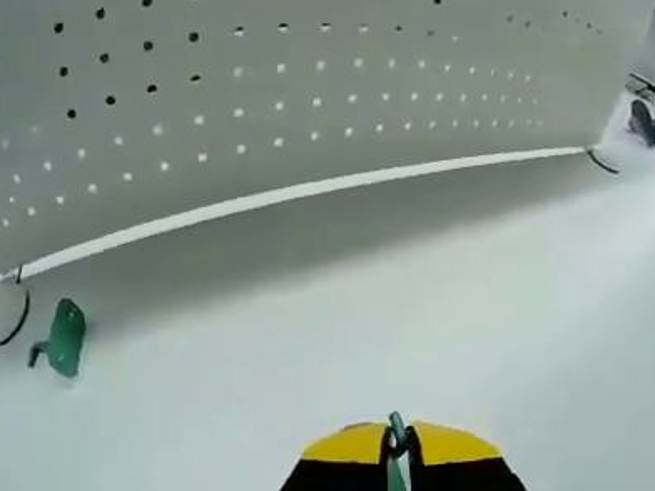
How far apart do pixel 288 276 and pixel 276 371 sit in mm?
62

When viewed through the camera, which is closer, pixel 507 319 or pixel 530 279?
pixel 507 319

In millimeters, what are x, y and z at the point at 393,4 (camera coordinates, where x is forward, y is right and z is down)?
(184, 34, -154)

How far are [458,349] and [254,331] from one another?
0.111 m

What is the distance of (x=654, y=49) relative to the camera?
2486 millimetres

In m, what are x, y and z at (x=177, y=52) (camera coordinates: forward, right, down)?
(0.160, -0.086, -0.104)

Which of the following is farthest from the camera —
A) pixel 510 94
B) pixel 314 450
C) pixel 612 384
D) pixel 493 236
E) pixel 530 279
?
pixel 510 94

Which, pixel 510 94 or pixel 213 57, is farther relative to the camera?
pixel 510 94

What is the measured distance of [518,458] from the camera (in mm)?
130

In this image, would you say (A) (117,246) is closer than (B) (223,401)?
No

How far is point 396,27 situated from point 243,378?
228 millimetres

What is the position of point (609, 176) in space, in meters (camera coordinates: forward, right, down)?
(0.356, 0.370, -0.100)

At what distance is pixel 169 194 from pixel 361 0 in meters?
0.172

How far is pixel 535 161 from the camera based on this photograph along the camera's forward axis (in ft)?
1.147

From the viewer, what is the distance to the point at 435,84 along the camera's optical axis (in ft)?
0.791

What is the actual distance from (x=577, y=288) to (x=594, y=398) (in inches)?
3.63

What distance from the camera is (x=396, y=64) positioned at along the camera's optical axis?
21.8 cm

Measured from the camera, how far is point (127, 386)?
0.153m

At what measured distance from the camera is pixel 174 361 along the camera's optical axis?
166 millimetres

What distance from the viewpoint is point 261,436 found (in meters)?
0.142

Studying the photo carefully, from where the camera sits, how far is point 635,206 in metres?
0.310

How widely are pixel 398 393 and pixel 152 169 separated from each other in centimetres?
19.3

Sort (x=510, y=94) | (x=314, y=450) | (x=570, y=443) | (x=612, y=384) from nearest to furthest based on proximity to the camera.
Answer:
(x=314, y=450) < (x=570, y=443) < (x=612, y=384) < (x=510, y=94)
